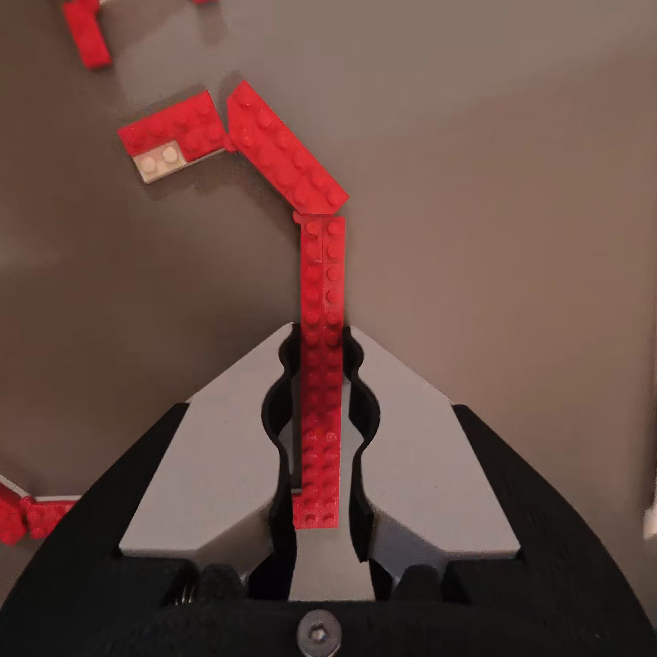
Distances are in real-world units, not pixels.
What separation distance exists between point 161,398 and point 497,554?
5.28 inches

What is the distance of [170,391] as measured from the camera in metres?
0.15

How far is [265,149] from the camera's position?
135mm

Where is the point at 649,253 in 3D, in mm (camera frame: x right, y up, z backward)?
(130, 29, -165)

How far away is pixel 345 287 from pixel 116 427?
109mm

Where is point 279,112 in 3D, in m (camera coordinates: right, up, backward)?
(-0.017, 0.072, -0.141)

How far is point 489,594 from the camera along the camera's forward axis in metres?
0.06

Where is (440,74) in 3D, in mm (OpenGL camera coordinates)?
(38, 86, -145)

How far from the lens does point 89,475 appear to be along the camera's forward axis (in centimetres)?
15.7

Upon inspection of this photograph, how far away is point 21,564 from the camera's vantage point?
0.16 meters

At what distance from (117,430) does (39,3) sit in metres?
0.14

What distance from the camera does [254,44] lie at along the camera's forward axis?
0.449 ft

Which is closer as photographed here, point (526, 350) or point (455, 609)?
point (455, 609)

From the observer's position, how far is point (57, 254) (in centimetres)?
14.1

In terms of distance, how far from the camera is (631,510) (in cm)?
19.0

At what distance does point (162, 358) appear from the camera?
0.15m

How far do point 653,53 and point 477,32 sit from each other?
0.214ft

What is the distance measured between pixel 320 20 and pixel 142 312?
11.6 cm

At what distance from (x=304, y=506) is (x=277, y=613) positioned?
116 millimetres
